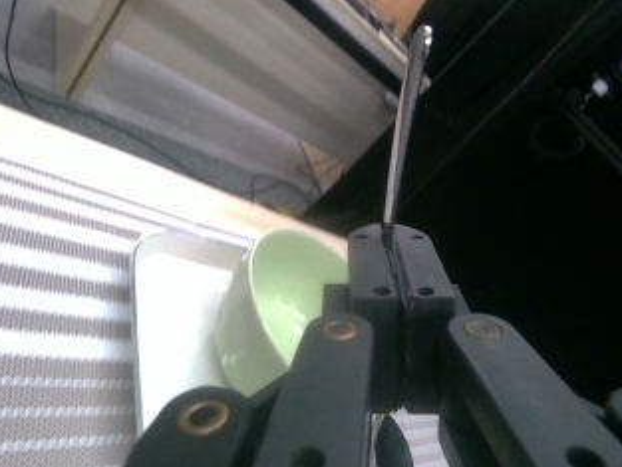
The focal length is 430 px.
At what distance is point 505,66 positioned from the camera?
1213 millimetres

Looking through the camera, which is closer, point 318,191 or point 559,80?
point 559,80

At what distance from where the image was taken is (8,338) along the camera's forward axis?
0.195 metres

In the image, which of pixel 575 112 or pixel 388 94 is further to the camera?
pixel 388 94

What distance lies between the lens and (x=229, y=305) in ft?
0.747

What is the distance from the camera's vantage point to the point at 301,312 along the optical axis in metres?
0.304

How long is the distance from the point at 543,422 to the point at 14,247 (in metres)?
0.244

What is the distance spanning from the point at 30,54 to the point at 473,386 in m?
1.673

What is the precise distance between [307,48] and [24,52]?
0.855 metres

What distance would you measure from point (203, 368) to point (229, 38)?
52.37 inches

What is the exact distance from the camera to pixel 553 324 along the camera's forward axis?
1223mm

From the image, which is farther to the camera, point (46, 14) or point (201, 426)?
point (46, 14)

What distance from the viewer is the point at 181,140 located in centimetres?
166.1

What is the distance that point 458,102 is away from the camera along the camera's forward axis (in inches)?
50.73

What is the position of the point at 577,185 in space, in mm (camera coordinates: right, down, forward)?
(804, -144, 1238)

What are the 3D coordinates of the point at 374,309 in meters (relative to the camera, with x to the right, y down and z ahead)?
(0.012, 0.014, 0.081)

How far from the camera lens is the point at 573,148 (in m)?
1.262
